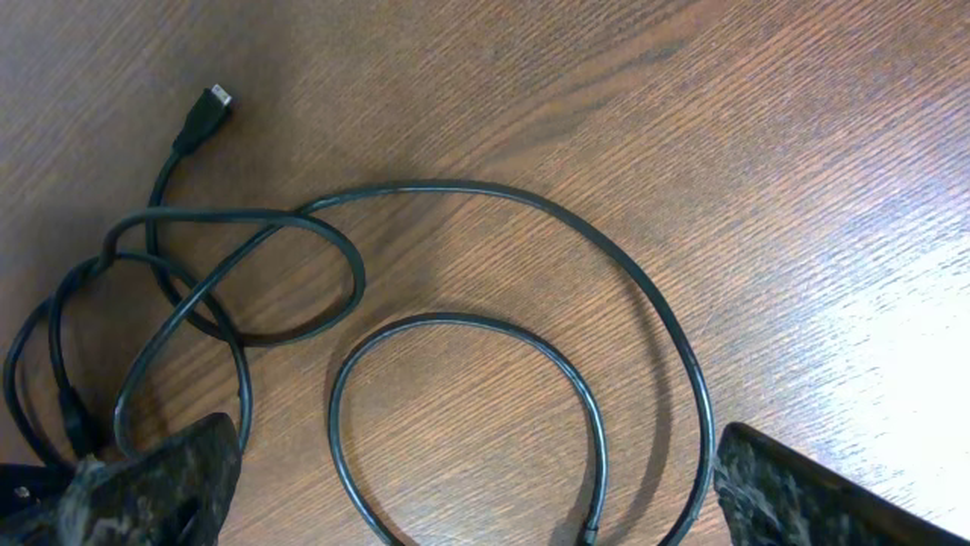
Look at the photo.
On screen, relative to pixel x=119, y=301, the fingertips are lower.
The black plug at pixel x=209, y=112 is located 245mm from the end effector's fingertips.
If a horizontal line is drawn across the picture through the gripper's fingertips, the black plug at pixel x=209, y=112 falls above it.
